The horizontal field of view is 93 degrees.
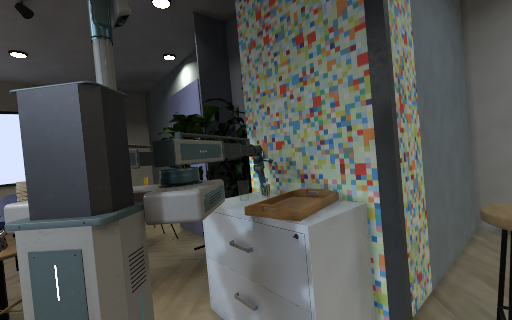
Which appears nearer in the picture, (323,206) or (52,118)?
(52,118)

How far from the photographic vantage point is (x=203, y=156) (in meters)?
0.91

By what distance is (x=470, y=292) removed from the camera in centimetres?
158.5

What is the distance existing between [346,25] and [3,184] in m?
6.14

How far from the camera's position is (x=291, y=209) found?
1.04 metres

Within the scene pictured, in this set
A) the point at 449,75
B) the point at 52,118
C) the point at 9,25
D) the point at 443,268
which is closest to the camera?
the point at 52,118

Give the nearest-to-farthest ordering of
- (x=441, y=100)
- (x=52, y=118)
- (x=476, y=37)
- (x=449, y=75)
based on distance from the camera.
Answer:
(x=52, y=118) < (x=441, y=100) < (x=449, y=75) < (x=476, y=37)

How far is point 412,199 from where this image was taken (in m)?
1.48

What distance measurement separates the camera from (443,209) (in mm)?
1877

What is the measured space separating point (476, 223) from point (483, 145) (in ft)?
2.74

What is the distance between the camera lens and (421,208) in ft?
5.15

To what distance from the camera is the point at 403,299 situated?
45.45 inches

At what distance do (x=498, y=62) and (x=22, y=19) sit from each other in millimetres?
5102

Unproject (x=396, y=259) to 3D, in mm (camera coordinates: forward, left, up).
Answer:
(1164, -671, -475)

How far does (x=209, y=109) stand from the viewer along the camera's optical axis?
218.3 cm

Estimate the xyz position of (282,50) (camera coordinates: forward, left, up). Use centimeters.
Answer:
(161.6, -17.6, 72.6)

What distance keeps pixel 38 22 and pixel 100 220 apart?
366.3 centimetres

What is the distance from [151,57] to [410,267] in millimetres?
4420

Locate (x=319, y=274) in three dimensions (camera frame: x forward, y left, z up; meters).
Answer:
(0.984, -0.256, -0.462)

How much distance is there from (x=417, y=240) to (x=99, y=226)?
5.539 ft

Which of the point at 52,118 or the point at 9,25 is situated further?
the point at 9,25

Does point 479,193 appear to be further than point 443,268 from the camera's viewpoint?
Yes

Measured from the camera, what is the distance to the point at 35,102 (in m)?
0.56
